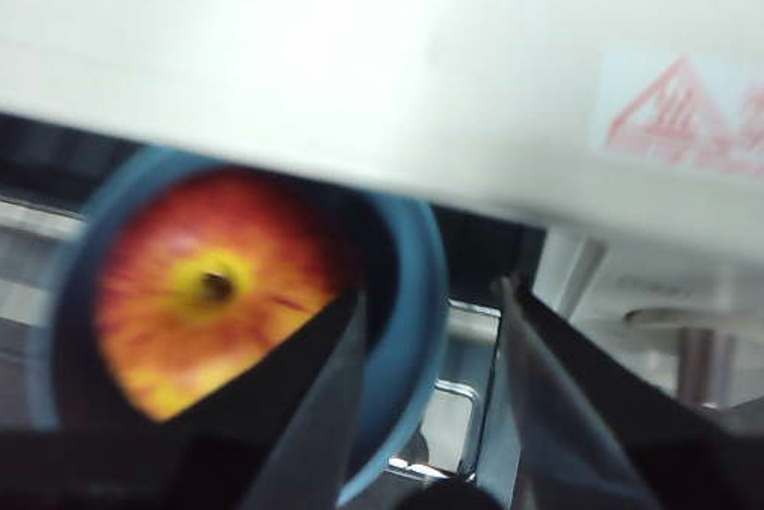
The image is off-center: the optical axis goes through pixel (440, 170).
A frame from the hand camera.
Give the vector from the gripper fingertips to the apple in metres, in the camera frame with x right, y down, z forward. -0.057, -0.006, 0.058
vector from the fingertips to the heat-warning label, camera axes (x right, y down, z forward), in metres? 0.044, -0.040, 0.002
